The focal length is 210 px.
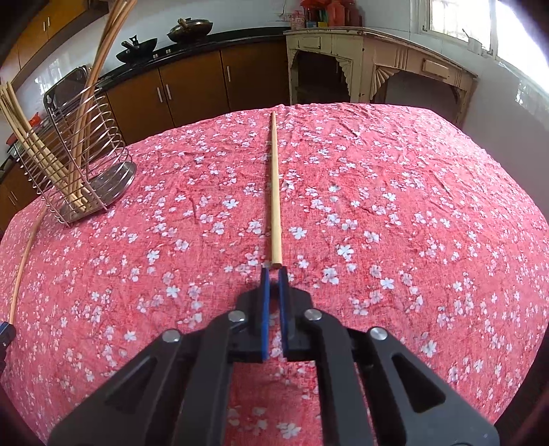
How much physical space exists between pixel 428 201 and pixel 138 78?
1396 mm

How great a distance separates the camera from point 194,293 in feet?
0.40

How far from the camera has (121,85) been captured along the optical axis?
784mm

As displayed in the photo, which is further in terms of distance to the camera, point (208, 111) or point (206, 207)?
point (208, 111)

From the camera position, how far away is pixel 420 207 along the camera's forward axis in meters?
0.16

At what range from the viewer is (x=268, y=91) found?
45.25 inches

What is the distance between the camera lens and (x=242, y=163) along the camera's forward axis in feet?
0.69

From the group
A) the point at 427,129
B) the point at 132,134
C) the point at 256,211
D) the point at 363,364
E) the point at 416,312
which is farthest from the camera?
the point at 132,134

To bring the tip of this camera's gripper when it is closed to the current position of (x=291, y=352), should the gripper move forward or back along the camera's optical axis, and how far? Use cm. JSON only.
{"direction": "back", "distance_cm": 6.3}

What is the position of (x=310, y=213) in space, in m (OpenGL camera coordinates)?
(0.028, 0.008, -0.160)

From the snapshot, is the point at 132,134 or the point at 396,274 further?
the point at 132,134

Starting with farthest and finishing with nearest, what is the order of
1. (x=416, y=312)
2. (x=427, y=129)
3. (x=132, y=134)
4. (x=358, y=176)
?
(x=132, y=134)
(x=427, y=129)
(x=358, y=176)
(x=416, y=312)

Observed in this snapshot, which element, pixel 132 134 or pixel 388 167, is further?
pixel 132 134

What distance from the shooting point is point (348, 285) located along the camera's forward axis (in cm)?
12.1

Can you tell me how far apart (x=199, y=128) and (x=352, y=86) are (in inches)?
21.51

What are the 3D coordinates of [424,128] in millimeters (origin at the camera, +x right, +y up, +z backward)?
(278, 177, -286)

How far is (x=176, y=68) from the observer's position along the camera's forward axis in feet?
2.82

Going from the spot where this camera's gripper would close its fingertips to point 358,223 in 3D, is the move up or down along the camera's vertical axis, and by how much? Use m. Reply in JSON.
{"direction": "up", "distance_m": 0.037}

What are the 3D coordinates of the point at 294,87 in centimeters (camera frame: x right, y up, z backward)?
(12.7, 82.8, -108.4)

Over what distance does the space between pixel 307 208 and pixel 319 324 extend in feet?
0.34

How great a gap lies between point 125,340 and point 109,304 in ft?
0.11

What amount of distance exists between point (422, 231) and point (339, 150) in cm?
12.7

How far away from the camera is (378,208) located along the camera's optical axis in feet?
0.53

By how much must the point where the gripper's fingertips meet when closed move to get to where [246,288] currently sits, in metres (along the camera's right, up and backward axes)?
(-0.018, -0.003, 0.005)

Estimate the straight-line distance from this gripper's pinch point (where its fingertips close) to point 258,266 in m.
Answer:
0.01

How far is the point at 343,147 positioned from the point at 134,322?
262 millimetres

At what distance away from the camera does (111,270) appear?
13.3cm
